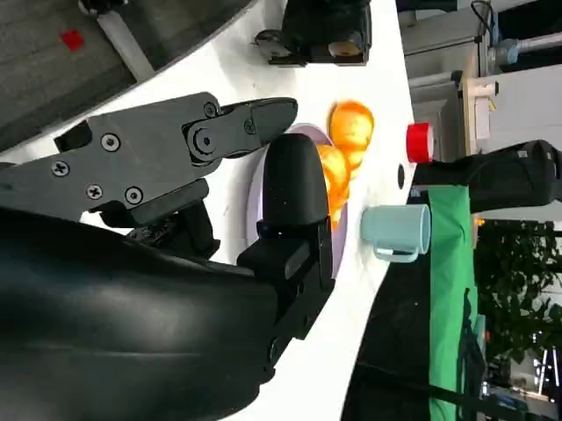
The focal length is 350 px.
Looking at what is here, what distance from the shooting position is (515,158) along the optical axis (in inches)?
52.76

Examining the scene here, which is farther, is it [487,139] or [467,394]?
[487,139]

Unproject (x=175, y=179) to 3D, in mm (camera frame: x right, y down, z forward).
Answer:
(-25, -8, 81)

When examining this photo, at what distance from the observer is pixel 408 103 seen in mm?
823

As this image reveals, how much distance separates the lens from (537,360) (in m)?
3.884

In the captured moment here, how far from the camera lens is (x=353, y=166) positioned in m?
0.456

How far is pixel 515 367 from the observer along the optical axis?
4.080m

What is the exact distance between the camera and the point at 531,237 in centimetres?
389.6

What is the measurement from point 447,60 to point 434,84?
10.04 inches

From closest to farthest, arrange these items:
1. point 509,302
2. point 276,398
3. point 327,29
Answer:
point 327,29 → point 276,398 → point 509,302

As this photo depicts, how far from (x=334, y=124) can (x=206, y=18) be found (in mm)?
1162

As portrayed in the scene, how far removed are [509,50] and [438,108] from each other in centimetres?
61.5

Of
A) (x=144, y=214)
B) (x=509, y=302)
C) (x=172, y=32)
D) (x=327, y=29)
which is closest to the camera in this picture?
(x=144, y=214)

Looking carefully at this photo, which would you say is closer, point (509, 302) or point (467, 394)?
point (467, 394)

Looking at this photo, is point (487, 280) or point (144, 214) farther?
point (487, 280)

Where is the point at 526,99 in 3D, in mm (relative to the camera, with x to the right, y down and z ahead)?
(1363, -637, 1896)

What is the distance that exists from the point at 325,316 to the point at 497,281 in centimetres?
410.7

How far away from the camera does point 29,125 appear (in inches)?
35.08

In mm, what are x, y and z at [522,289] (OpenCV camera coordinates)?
(2658, 847, 3765)

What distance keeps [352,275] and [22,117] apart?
3.010 feet

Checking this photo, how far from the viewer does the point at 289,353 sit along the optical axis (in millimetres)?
382

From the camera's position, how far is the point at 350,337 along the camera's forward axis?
0.535 metres

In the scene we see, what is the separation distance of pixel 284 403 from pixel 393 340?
584 mm
